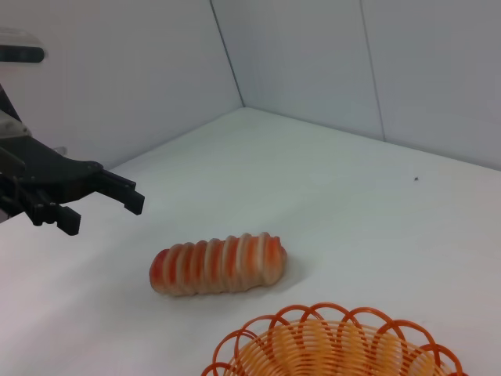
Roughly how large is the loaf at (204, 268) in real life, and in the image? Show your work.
Physical span ≈ 14.3 cm
Endpoints: (150, 277), (287, 256)
Apparent span = √((287 − 150)² + (277 − 256)²) = 139 px
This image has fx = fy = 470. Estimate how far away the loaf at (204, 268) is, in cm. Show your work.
Depth = focal length × physical span ÷ apparent span = 470 × 14.3 ÷ 139 = 48.4 cm
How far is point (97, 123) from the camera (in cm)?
86.0
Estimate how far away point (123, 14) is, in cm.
82.7
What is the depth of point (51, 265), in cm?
64.2
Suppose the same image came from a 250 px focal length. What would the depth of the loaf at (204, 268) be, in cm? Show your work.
Depth = focal length × physical span ÷ apparent span = 250 × 14.3 ÷ 139 = 25.7 cm
